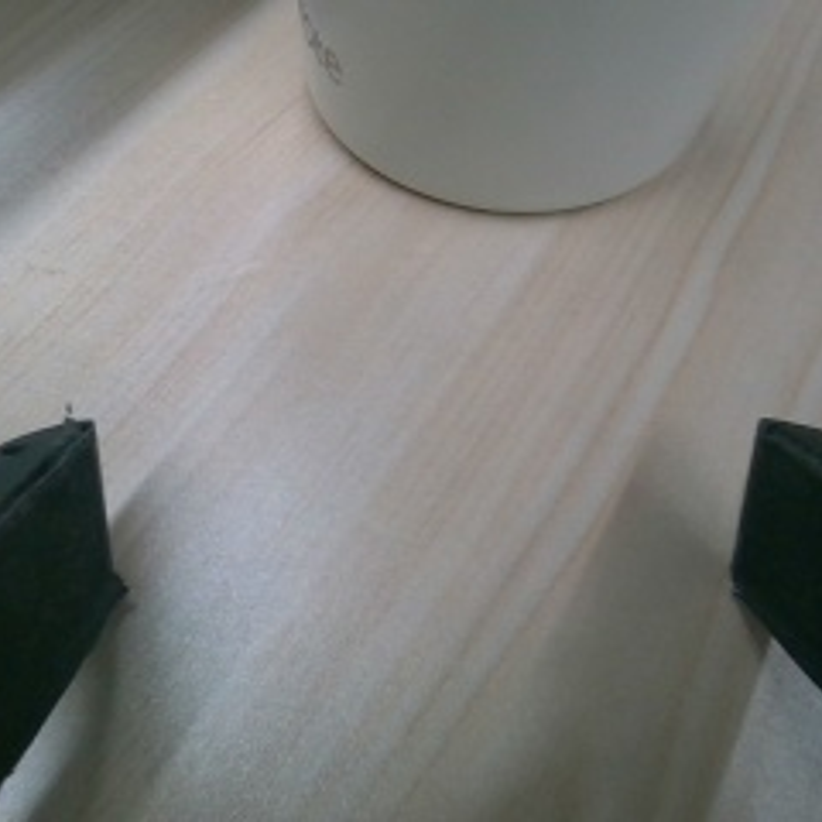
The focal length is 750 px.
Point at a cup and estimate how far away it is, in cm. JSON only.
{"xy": [522, 104], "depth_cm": 11.2}
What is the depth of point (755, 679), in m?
0.100
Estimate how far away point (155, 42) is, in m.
0.153
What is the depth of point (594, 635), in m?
0.103
